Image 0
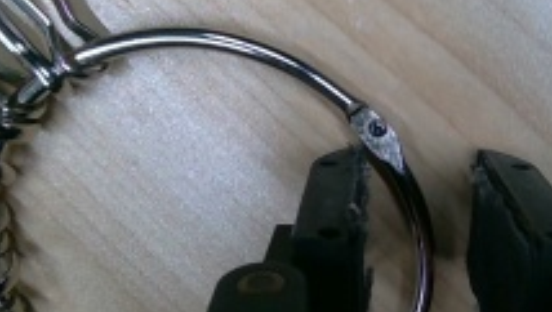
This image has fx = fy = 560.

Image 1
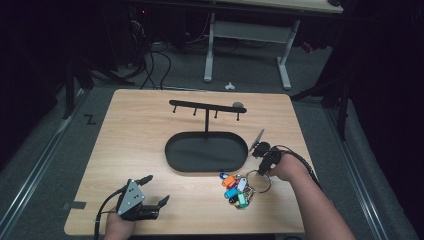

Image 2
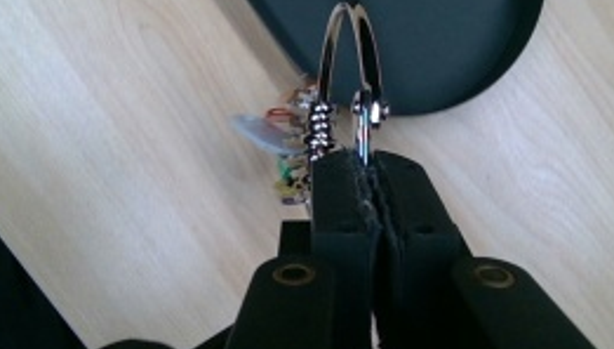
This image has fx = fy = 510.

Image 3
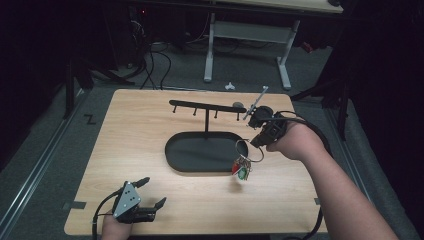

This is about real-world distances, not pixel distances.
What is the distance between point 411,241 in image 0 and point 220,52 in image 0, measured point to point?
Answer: roughly 2.0 in
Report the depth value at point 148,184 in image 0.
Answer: roughly 4.5 in
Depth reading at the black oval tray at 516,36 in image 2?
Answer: roughly 11.7 in
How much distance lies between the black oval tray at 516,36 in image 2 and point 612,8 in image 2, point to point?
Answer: roughly 2.7 in
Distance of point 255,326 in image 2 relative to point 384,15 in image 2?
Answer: roughly 10.5 in
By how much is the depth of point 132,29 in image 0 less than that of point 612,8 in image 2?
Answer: 7.9 in
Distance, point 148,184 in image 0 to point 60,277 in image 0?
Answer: roughly 1.1 in
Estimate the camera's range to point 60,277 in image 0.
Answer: roughly 4.8 in
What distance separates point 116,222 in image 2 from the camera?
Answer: roughly 12.0 in
